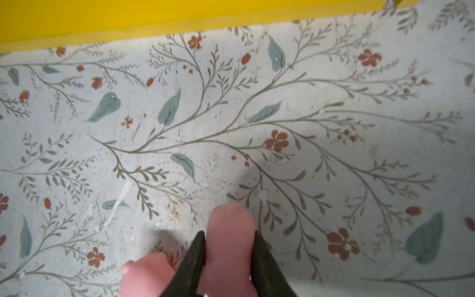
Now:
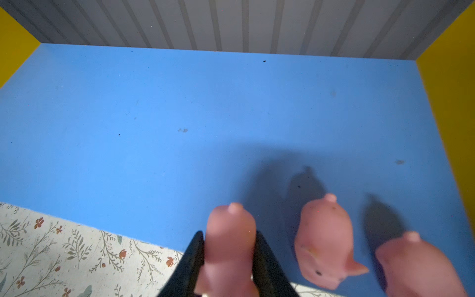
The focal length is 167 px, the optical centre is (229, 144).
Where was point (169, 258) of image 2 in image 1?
[96, 80]
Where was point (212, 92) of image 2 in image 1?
out of view
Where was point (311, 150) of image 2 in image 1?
out of view
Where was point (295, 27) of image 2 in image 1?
out of view
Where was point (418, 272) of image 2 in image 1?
out of view
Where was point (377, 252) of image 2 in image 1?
out of view
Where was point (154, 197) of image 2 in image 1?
out of view
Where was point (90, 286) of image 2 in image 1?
out of view
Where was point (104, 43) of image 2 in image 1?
out of view
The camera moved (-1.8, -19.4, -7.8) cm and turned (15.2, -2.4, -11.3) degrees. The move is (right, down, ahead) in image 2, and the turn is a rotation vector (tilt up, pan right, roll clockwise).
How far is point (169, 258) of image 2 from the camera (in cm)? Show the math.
In image 1: (96, 80)
Lens distortion: small, but non-square pixels can throw off triangulation
Estimated depth ~ 24.9 cm
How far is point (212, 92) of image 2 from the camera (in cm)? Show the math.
In image 1: out of view, so can't triangulate
Estimated depth ~ 18.0 cm
